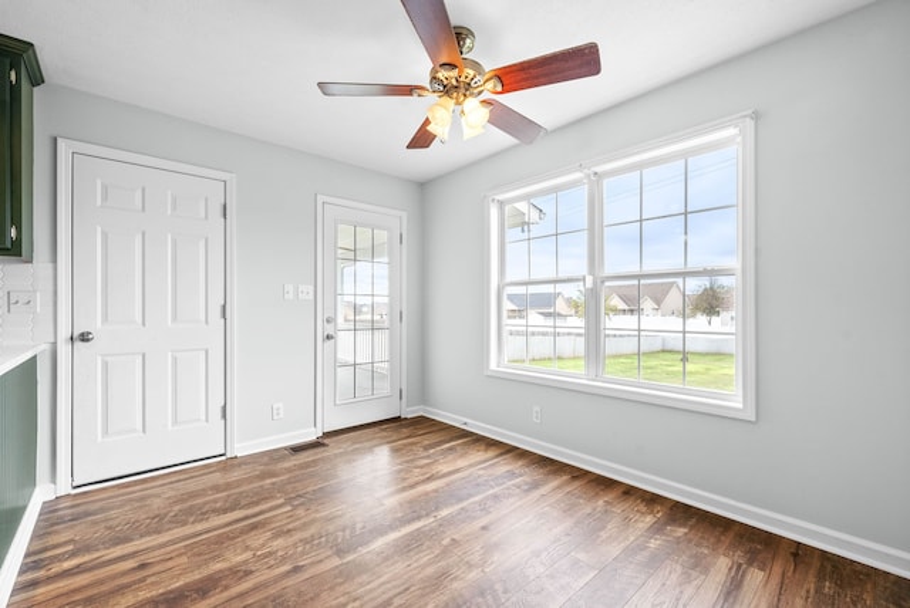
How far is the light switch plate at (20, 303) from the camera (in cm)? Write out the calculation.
Opposite edges: (6, 301), (38, 301)
Real size ~ 19.0 cm
Apparent size = 38 - 6 = 32 px
Focal length ~ 400 px
Depth = focal length * real size / apparent size = 400 * 19.0 / 32 = 237.5 cm
